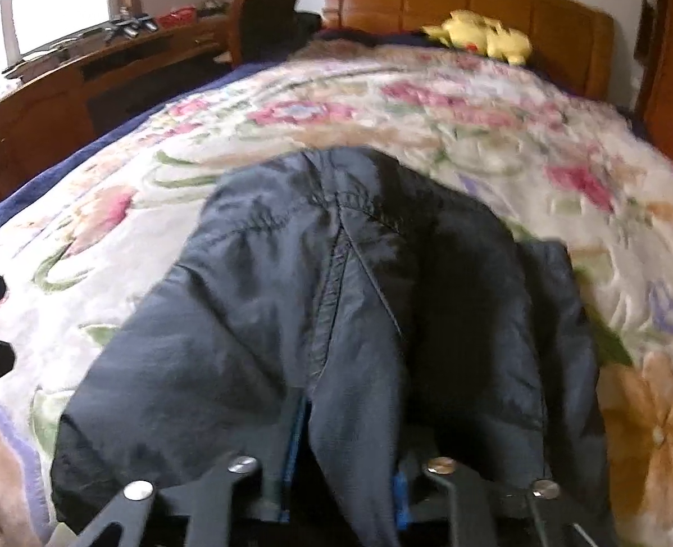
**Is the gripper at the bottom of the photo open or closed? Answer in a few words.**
Open, jaws apart

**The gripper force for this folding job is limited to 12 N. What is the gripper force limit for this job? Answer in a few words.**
12 N

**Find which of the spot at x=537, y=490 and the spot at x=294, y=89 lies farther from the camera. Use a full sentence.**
Comparing the spot at x=294, y=89 and the spot at x=537, y=490, the more distant object is the spot at x=294, y=89.

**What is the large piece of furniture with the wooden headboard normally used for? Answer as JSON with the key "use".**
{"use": "sleeping"}

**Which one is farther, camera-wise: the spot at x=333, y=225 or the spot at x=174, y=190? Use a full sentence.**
Comparing the spot at x=174, y=190 and the spot at x=333, y=225, the more distant object is the spot at x=174, y=190.

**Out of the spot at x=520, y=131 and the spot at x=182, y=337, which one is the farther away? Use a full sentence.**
Ranking the spot at x=520, y=131 and the spot at x=182, y=337 by depth, the farther comes out as the spot at x=520, y=131.

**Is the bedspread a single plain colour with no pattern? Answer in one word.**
No

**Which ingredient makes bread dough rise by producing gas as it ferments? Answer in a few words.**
Yeast

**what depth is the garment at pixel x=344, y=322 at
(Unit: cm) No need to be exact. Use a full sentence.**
Seen from the camera, the garment at pixel x=344, y=322 lies at a depth of 13 centimeters.

